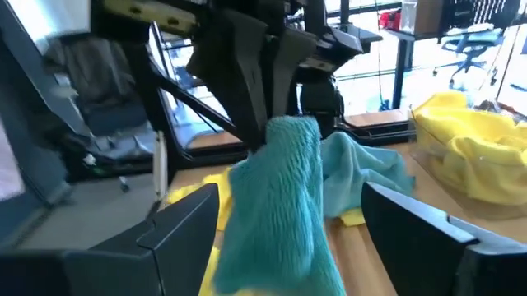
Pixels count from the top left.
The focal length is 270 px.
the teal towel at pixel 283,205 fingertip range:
0.6 inches
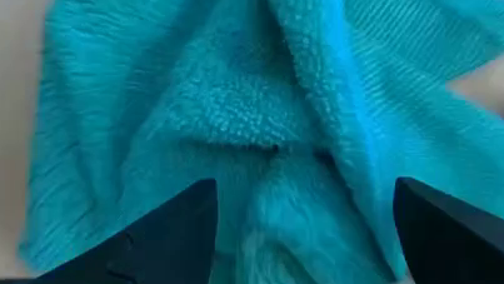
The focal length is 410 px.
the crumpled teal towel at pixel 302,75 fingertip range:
1.3 inches
